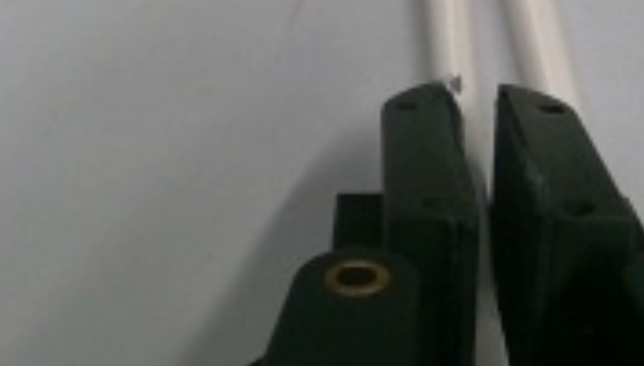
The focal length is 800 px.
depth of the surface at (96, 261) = 11.2 centimetres
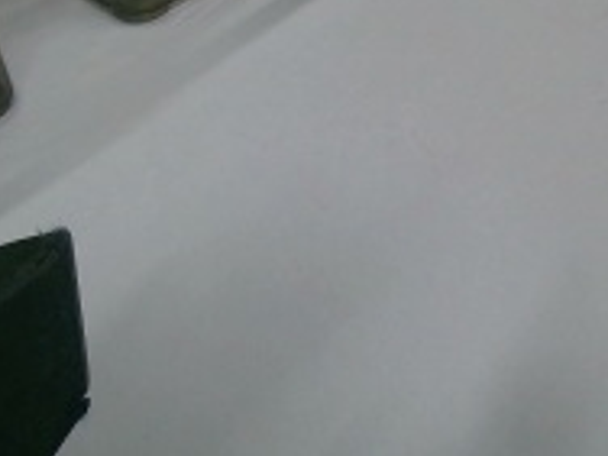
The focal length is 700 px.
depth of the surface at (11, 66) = 21.9 centimetres
